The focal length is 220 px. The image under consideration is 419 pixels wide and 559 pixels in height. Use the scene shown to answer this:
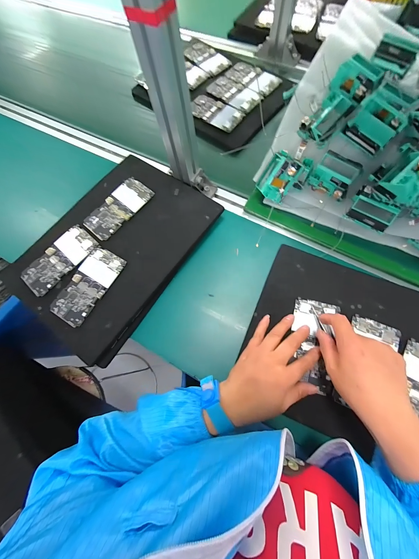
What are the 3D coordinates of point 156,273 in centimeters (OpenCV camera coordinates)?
(-9.0, -1.1, 37.6)

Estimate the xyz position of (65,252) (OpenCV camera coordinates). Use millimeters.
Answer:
(-254, -47, 392)

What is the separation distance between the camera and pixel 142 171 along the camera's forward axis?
0.446 meters

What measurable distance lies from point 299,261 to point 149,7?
1.140 ft

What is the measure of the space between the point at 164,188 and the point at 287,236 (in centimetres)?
25.0

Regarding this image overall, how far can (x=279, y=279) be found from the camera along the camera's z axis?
0.368 meters

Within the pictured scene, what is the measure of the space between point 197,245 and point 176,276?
6.8 centimetres

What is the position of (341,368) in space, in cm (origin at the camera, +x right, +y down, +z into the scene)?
(15.6, 10.5, 26.2)

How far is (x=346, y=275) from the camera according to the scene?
36.1 cm

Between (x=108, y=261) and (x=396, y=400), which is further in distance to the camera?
(x=108, y=261)

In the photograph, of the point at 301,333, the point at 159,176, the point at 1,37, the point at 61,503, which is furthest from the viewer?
the point at 1,37

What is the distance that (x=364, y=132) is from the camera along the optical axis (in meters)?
0.360

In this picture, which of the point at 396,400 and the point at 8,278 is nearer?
the point at 396,400

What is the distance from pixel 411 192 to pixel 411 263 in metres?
0.120

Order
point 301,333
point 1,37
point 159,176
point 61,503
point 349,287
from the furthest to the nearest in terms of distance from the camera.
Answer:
point 1,37, point 159,176, point 349,287, point 301,333, point 61,503

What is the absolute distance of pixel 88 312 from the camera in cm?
35.8

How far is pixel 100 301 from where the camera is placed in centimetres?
36.3

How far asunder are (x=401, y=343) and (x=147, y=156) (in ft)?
1.954

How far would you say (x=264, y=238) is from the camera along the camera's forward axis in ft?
1.348

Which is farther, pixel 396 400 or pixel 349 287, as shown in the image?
pixel 349 287

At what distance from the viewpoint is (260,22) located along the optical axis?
1.873ft

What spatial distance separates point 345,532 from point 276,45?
2.828 feet

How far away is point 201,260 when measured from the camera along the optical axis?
406mm
